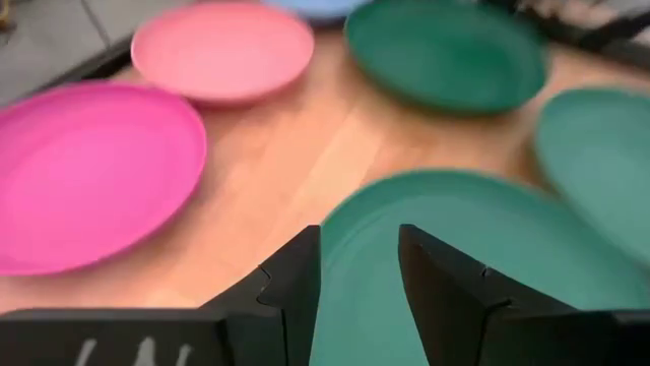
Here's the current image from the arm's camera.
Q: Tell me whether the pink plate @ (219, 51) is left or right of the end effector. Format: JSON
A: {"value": "left"}
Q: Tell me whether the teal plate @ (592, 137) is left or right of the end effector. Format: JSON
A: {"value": "right"}
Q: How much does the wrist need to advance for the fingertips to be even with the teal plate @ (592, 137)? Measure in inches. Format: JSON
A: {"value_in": 10.9}
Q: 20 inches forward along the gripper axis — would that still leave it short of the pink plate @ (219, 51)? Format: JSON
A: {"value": false}
